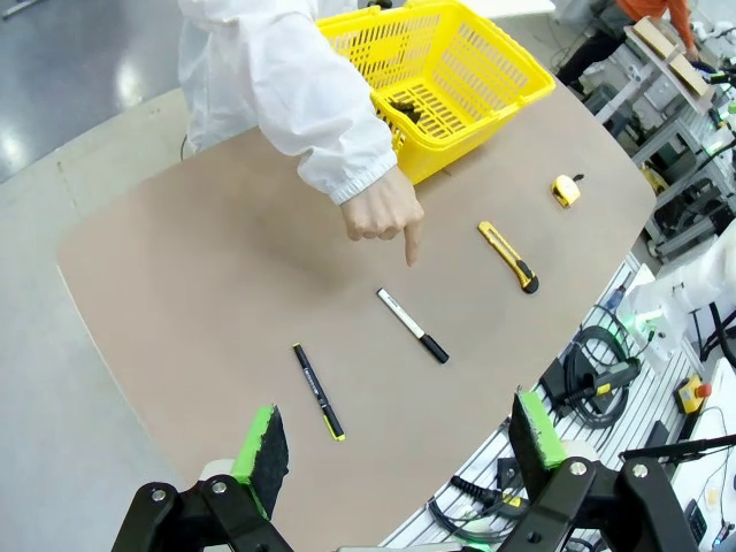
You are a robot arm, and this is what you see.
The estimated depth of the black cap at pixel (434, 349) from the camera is 0.564 meters.
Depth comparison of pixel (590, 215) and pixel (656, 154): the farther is pixel (656, 154).
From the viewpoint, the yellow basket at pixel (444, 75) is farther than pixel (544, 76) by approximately 0.133 meters.
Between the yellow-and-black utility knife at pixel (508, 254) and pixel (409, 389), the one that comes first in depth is pixel (409, 389).
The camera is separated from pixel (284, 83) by 0.397 meters.
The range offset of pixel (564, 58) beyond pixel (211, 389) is 2.363 meters.
